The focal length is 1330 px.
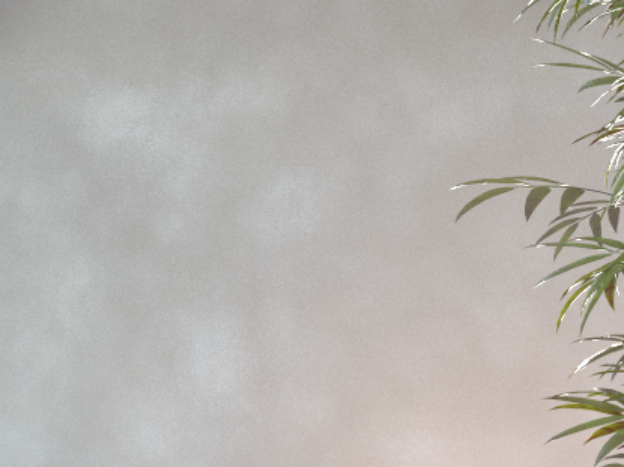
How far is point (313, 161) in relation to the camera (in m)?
7.68

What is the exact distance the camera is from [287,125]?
305 inches

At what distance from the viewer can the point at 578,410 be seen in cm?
722

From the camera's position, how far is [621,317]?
7198 millimetres

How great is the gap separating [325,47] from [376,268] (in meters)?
1.31

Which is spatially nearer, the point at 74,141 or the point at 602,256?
the point at 602,256

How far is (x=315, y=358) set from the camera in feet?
24.9

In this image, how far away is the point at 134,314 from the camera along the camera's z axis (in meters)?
7.90

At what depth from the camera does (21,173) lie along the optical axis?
26.8 feet

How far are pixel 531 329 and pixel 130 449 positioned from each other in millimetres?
2414

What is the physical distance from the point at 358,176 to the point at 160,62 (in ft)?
4.66

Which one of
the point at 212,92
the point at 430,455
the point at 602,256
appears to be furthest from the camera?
the point at 212,92

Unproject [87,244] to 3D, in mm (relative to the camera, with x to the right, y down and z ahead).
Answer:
(-1355, 66, 8011)

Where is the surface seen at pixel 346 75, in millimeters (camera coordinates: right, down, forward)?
(197, -908, 7671)

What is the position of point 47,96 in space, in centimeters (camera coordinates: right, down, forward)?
(-164, -85, 816)

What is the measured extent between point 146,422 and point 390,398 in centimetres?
145

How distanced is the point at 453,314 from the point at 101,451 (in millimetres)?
2229

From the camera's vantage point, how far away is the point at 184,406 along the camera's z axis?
25.5 feet

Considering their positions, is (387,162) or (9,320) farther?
(9,320)

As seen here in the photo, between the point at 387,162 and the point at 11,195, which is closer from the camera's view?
the point at 387,162

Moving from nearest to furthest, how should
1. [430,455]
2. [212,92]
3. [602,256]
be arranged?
1. [602,256]
2. [430,455]
3. [212,92]

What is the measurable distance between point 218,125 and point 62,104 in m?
1.04

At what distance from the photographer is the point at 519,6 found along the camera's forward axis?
7.45 m
